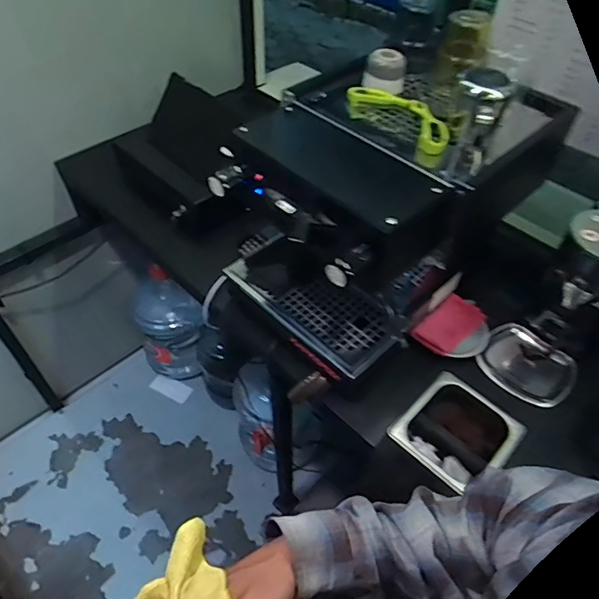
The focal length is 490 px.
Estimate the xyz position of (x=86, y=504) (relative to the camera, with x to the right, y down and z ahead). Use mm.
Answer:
(-710, 682, 1628)

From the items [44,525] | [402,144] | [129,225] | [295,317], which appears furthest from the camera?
[44,525]

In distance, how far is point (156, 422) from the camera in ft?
5.96

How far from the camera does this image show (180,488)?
165.8 centimetres

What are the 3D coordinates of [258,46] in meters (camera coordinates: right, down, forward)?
(-0.117, -0.718, 1.387)

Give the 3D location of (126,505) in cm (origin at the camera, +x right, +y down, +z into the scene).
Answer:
(-57.2, 68.3, 162.3)

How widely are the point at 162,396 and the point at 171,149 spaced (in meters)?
1.08

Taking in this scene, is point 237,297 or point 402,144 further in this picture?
point 237,297

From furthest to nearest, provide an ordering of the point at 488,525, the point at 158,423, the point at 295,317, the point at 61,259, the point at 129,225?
the point at 158,423, the point at 61,259, the point at 129,225, the point at 295,317, the point at 488,525

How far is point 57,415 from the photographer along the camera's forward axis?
1.83 meters

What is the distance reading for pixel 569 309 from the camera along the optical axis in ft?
2.94

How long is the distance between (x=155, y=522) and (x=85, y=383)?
1.994ft

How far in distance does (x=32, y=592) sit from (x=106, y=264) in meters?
1.01

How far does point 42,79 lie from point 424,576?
1.57 meters

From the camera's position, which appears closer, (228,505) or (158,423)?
(228,505)

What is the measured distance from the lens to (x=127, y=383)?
192.0 cm

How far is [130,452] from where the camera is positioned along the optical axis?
5.729ft

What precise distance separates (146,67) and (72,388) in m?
1.17

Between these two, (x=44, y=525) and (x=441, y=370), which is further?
(x=44, y=525)

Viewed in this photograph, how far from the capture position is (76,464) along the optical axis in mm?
1705

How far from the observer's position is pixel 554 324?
91.7cm

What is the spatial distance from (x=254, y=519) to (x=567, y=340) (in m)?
1.11

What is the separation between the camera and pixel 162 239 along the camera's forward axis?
109.1cm
